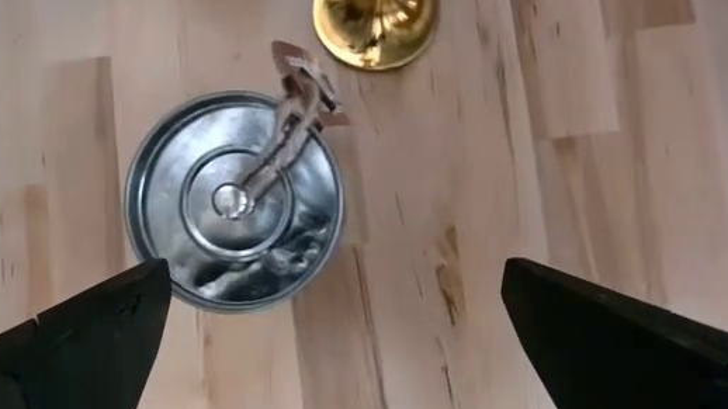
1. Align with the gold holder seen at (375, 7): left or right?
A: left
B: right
B
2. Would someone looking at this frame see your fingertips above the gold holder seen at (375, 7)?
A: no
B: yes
A
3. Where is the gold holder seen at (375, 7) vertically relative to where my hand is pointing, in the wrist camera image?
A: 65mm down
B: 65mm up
B
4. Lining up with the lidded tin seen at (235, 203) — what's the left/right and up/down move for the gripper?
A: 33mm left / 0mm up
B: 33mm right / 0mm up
A
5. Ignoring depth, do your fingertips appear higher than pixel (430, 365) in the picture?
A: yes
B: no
A
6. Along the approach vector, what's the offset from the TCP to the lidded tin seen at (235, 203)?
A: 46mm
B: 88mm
A
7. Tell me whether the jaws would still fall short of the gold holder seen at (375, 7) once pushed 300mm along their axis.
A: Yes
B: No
B
